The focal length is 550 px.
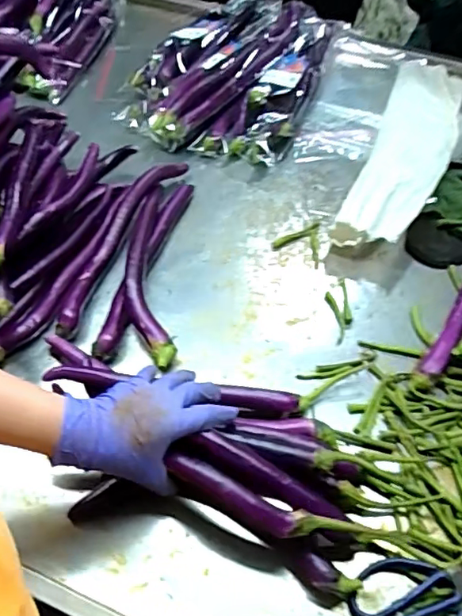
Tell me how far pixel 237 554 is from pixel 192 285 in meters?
0.37

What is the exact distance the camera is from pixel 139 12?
1.31 m

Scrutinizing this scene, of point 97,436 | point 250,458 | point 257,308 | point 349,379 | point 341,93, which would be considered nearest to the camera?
point 97,436

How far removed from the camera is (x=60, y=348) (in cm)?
65.9

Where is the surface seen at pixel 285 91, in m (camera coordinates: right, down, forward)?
(0.090, -0.362, 0.998)

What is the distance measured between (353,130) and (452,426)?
1.927 feet

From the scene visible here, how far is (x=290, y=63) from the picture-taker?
1.01m

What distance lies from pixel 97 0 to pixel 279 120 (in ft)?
1.94

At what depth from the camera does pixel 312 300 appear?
0.76 metres

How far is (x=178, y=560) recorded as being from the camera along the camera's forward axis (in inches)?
20.31

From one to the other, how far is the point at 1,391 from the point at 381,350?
0.45 m

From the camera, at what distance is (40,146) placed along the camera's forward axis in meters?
0.81

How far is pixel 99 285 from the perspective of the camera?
0.75 metres

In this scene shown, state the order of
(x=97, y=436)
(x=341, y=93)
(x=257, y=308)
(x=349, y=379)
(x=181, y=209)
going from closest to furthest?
(x=97, y=436) → (x=349, y=379) → (x=257, y=308) → (x=181, y=209) → (x=341, y=93)

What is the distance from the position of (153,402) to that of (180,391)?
0.04 meters

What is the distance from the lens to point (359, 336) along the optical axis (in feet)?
2.35

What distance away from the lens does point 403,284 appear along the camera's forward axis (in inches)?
30.64

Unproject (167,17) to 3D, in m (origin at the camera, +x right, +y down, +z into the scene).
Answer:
(-0.144, -0.635, 1.302)

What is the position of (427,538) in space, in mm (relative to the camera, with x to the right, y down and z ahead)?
(197, 233, 545)

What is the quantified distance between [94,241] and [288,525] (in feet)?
1.56

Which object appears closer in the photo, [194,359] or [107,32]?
[194,359]

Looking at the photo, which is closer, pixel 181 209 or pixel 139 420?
pixel 139 420

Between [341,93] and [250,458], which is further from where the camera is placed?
[341,93]
